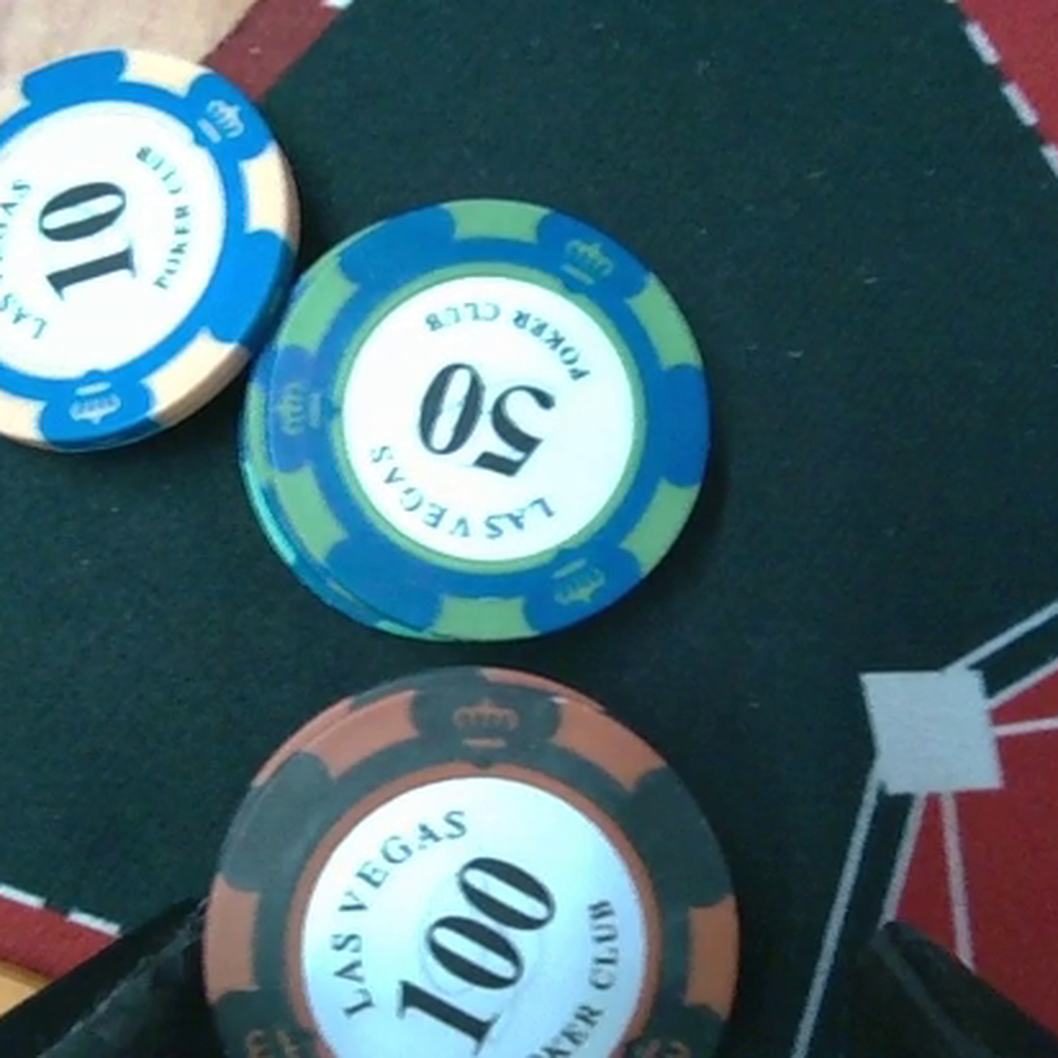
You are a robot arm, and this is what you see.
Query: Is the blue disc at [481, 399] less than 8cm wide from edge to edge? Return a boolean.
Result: True
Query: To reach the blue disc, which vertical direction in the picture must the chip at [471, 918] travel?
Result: Up
